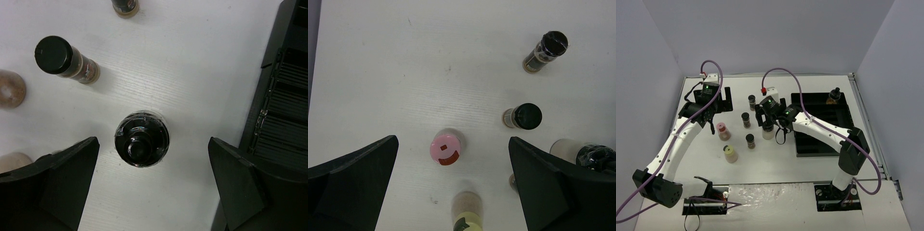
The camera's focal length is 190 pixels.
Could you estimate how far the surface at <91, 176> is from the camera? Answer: approx. 13 cm
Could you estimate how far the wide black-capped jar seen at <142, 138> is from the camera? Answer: approx. 17 cm
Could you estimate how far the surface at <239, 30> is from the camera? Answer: approx. 29 cm
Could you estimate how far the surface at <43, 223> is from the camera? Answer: approx. 8 cm
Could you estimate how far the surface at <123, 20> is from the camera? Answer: approx. 30 cm
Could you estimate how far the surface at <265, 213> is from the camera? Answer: approx. 7 cm
